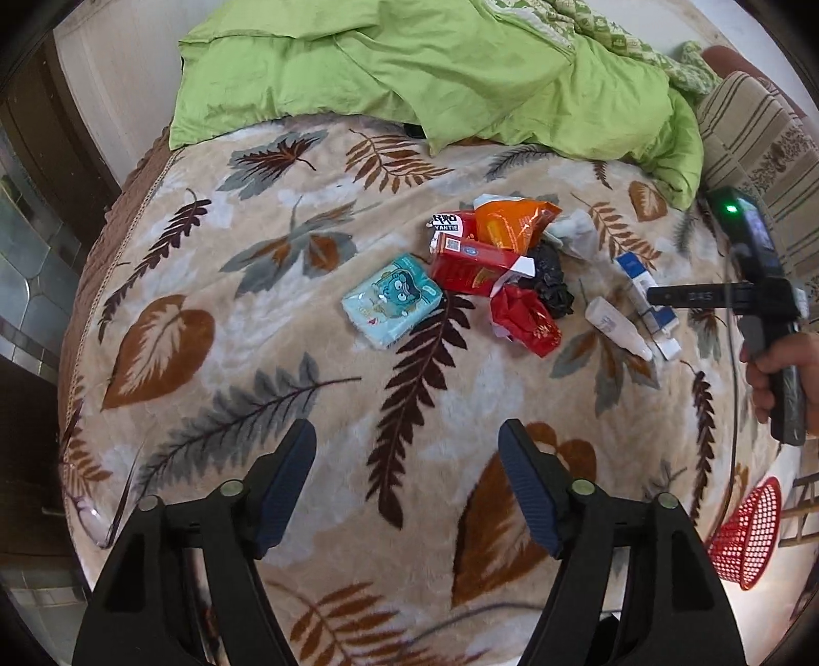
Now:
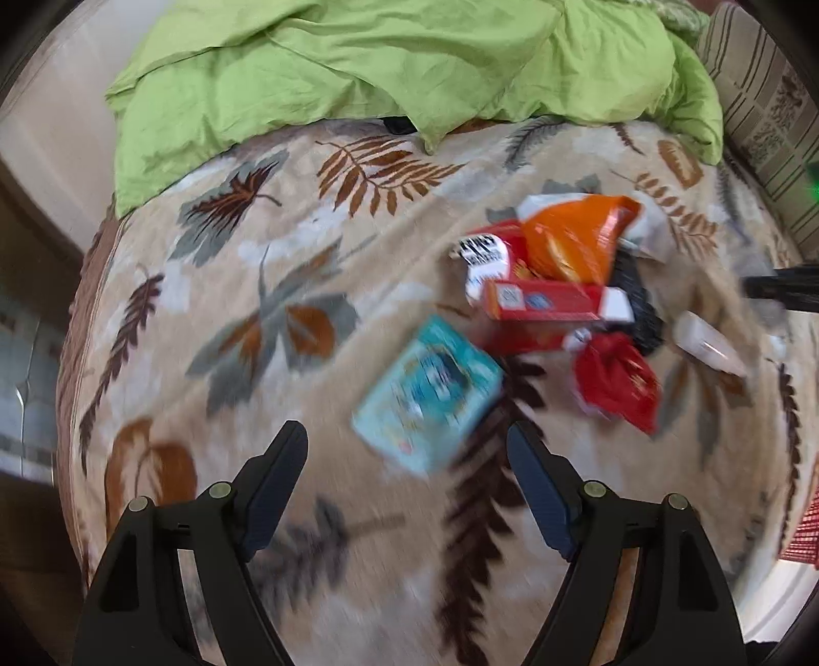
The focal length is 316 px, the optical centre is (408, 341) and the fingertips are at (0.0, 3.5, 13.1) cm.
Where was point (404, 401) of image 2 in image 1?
[377, 292]
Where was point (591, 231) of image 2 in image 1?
[518, 219]
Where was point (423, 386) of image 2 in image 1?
[390, 288]
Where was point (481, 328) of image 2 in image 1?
[435, 267]
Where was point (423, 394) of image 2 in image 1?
[389, 293]
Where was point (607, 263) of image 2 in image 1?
[526, 242]
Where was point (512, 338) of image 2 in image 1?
[455, 281]
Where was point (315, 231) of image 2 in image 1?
[337, 193]
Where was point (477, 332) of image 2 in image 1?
[432, 270]
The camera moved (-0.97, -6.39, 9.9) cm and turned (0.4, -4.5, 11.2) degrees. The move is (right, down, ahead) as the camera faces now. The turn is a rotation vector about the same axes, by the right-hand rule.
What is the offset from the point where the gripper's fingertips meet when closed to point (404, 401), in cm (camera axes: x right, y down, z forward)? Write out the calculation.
Same point in image 1: (377, 292)
Lens distortion: small
Corrected for the turn = (377, 292) rotated by (-0.4, 4.5, -11.2) degrees = (393, 299)
Parallax in y = 299 − 401 = -102 px
Pixels from centre = 299 − 341 = -42 px
Depth = (focal length × move down − pixels from centre × move ahead) ÷ parallax = (316 × (-6.39) − (-42) × 9.9) ÷ (-102) = (-2019.24 − (-415.8)) ÷ (-102) = -1603.44 ÷ (-102) = 15.7 cm
Right of the camera = (x − centre x) × depth ÷ focal length = (404 − 408) × 15.7 ÷ 316 = -0.2 cm
Down from the camera = (y − centre y) × depth ÷ focal length = (401 − 341) × 15.7 ÷ 316 = 3.0 cm
Offset = (right, down, depth) − fingertips = (-0.2, 3.0, 15.7) − (0.0, 3.5, 13.1) = (-0.2, -0.5, 2.6) cm
If I closed now, would that point be between the fingertips? no
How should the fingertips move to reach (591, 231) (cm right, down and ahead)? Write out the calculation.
Same point in image 1: (518, 219)
Lens distortion: too large to triangulate
Depth by eye ≈ 15.0 cm
Right of the camera ≈ 10.5 cm
Down from the camera ≈ -6.3 cm
Offset = (right, down, depth) − fingertips = (10.5, -6.3, 15.0) − (0.0, 3.5, 13.1) = (10.5, -9.8, 1.9) cm
If I closed now, would that point be between the fingertips? no
